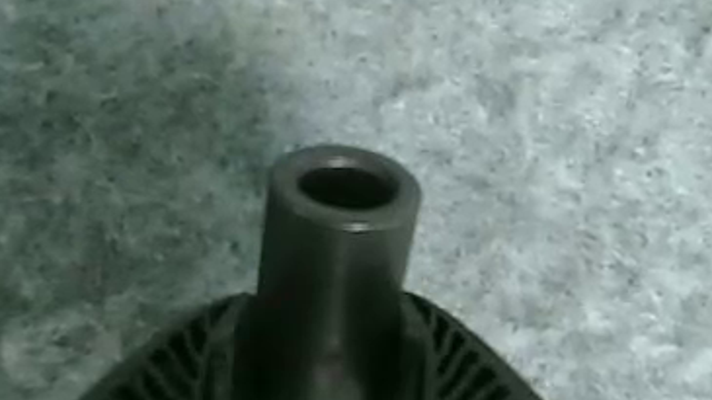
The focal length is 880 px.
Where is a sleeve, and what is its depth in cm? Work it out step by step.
Pixel: (336, 272)
Endpoints: (258, 284), (401, 305)
Span in the image = √((401 - 258)² + (305 - 284)²) = 145 px
True span ≈ 1.9 cm
Depth = focal length × true span / span in the image = 880 × 1.9 / 145 = 11.5 cm
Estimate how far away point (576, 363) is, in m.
0.158
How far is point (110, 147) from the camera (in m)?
0.151
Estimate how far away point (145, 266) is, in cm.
14.7
